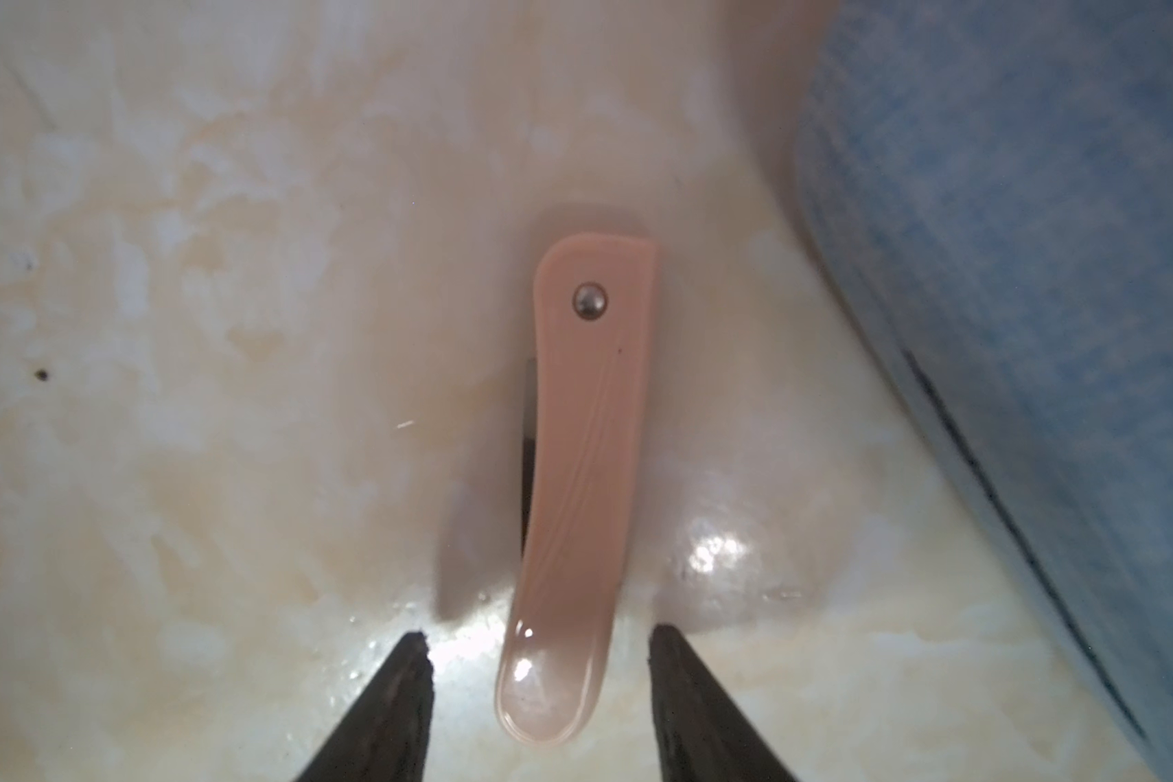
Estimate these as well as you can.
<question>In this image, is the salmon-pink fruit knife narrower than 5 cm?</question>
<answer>yes</answer>
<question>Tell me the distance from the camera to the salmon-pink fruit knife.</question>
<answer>Around 9 cm.</answer>
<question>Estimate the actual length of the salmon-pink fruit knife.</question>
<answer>Somewhere around 10 cm.</answer>
